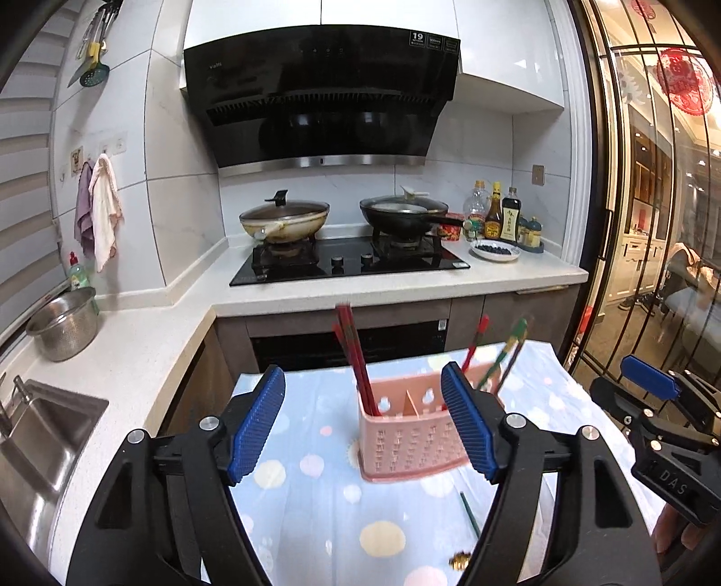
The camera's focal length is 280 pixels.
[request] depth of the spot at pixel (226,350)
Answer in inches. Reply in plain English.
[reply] Close to 29.4 inches.
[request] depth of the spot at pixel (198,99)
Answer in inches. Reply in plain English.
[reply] Close to 24.4 inches.
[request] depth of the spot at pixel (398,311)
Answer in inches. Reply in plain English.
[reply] Close to 30.5 inches.
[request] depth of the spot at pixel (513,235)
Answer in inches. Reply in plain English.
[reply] Close to 40.8 inches.
